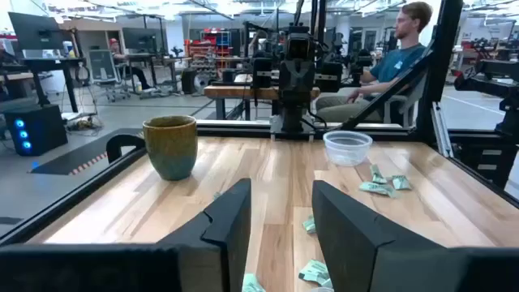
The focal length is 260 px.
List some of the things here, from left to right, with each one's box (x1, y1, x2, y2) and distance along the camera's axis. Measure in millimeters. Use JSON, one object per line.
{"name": "black computer tower", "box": [4, 105, 67, 156], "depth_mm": 2977}
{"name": "computer monitor", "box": [9, 12, 63, 50], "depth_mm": 3109}
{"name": "black standing desk", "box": [21, 58, 85, 113], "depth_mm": 3089}
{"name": "wooden workbench", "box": [31, 138, 519, 292], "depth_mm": 431}
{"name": "office chair", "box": [88, 49, 131, 102], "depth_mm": 4561}
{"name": "computer monitor", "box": [122, 28, 157, 54], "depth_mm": 4877}
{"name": "black standing desk", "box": [126, 53, 157, 92], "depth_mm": 4820}
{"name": "brown ceramic mug", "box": [144, 116, 198, 181], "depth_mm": 485}
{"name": "green candy wrapper", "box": [298, 260, 332, 288], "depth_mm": 309}
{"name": "clear plastic bowl", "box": [324, 131, 372, 166], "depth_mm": 559}
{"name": "green candy wrapper", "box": [359, 182, 397, 198], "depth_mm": 482}
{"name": "green candy wrapper", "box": [370, 165, 388, 183], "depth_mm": 530}
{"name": "green candy wrapper", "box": [392, 175, 411, 190], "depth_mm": 505}

